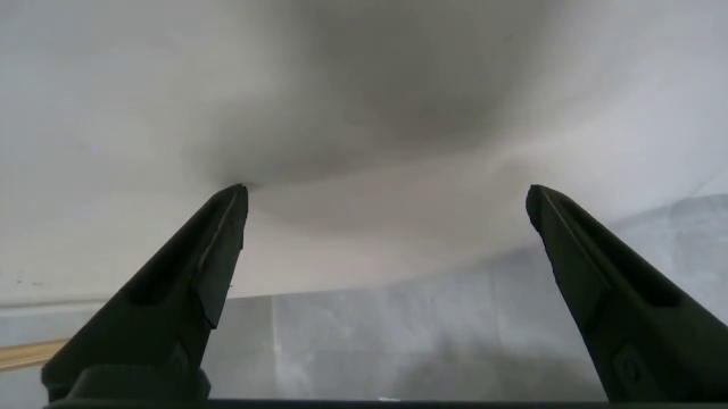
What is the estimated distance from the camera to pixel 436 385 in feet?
2.392

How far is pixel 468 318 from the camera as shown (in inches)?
27.91

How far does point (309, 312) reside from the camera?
36.63 inches

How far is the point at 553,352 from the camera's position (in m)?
0.620

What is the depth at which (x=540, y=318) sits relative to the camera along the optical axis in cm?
63.9

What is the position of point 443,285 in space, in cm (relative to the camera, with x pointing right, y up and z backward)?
(16.0, -16.4, -74.5)

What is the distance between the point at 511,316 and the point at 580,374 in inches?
5.20

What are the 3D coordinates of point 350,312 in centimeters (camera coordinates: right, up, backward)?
(-2.8, -25.3, -86.4)

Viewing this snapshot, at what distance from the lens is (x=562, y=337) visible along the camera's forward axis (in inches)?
24.26

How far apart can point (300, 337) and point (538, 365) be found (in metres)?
0.554

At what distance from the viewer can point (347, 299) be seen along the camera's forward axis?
2.850 feet

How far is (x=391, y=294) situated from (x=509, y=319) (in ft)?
0.802

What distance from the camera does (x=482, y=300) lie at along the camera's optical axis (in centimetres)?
69.7

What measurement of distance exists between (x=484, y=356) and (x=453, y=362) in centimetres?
6.4

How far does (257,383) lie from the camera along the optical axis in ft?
2.825

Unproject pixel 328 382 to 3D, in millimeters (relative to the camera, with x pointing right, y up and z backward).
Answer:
(-83, -421, -875)
